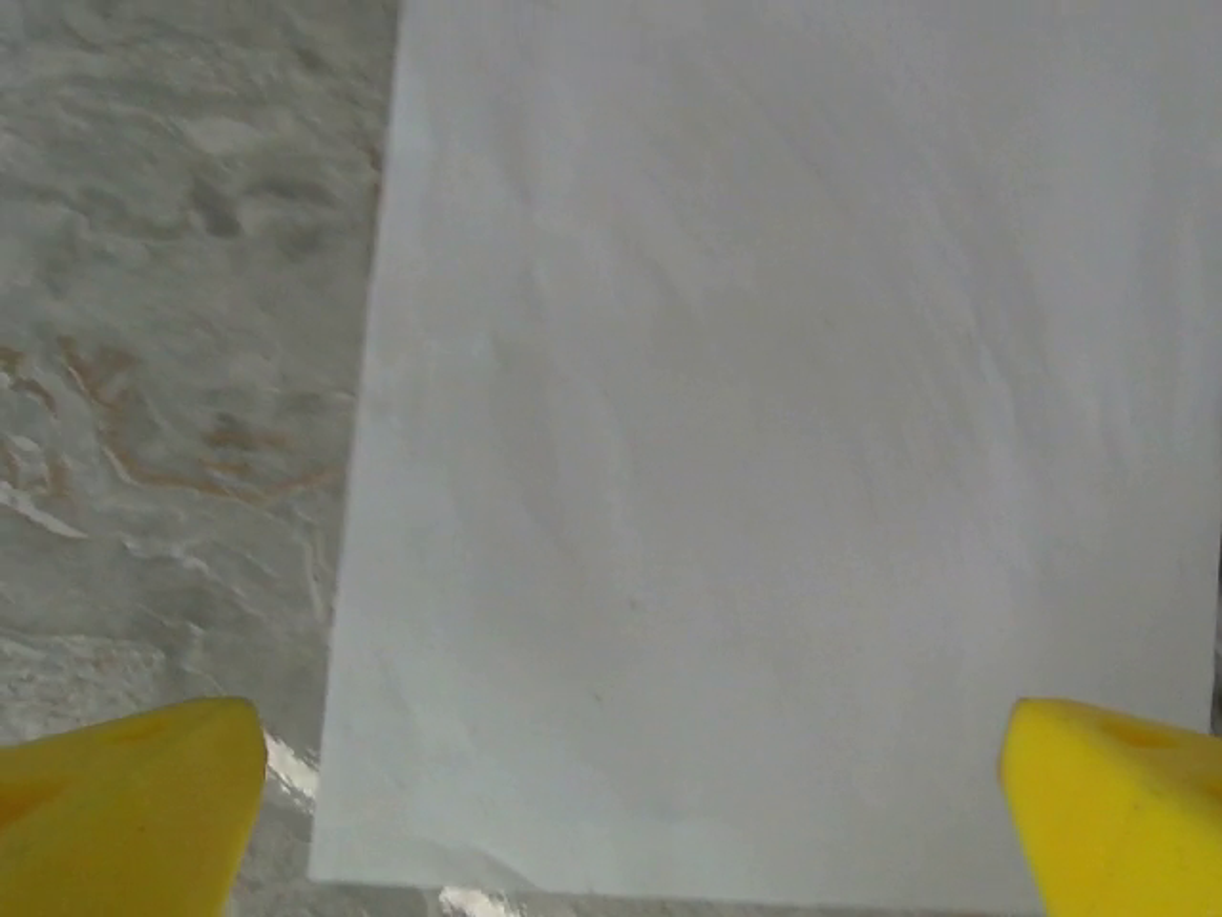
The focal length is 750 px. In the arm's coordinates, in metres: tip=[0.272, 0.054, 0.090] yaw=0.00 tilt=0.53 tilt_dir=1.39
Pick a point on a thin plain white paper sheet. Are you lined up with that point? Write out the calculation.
Thin plain white paper sheet: pixel (787, 434)
Going straight down, the gripper lands at: (594, 639)
Offset right in the image ≈ 0.045 m
Offset up in the image ≈ 0.047 m
Image right, in the arm's axes = (cos(yaw), sin(yaw)) = (cos(0.00), sin(0.00)) = (1.000, 0.000)
Image up, in the arm's axes = (-sin(yaw), cos(yaw)) = (0.000, 1.000)
Move = offset right × image right + offset up × image up = 0.045 × (1.000, 0.000) + 0.047 × (0.000, 1.000) = (0.045, 0.047) m
New position = tip + move = (0.272, 0.054) + (0.045, 0.047) = (0.317, 0.101) m
Length of the move = √(0.045² + 0.047²) = 0.065 m
Lined up (within 0.02 m)? 0.065 ≥ 0.02, so no
